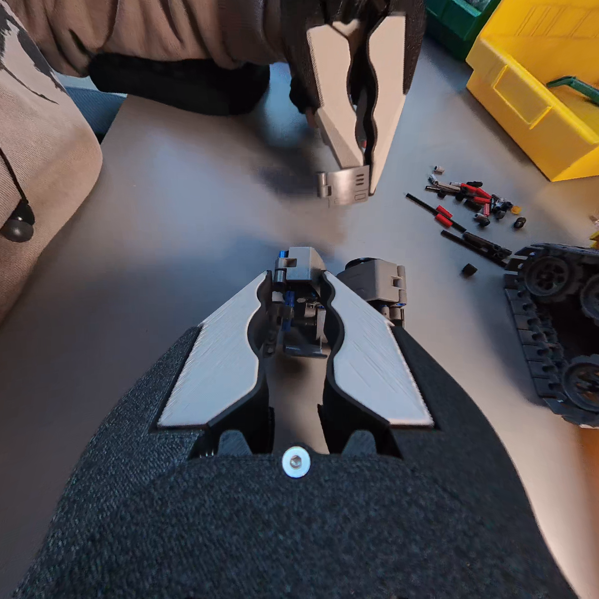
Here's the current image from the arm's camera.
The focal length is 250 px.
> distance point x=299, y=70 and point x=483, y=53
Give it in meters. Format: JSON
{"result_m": 0.309}
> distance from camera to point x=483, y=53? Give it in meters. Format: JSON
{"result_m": 0.304}
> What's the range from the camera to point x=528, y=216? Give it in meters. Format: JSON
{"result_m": 0.257}
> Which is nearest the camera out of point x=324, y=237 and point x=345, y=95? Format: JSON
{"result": "point x=345, y=95"}
